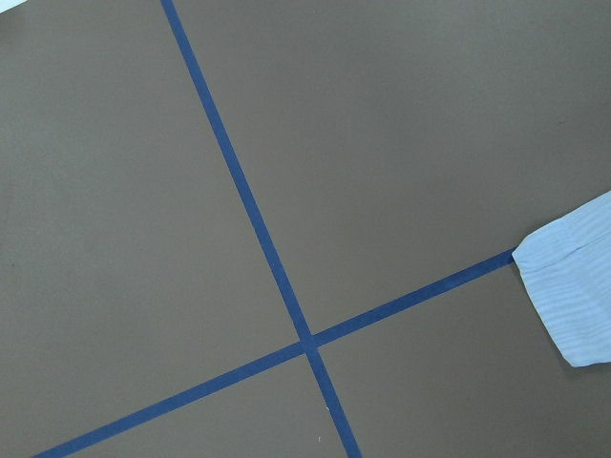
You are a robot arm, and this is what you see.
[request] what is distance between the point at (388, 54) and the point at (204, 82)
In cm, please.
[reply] 15.9
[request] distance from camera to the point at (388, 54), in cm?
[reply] 37.6
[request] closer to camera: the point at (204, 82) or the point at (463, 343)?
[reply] point at (463, 343)
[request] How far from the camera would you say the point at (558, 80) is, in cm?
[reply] 35.9
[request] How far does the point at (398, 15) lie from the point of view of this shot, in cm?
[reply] 38.1
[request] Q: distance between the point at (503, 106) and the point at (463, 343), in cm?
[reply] 19.2
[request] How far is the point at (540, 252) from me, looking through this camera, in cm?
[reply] 33.3
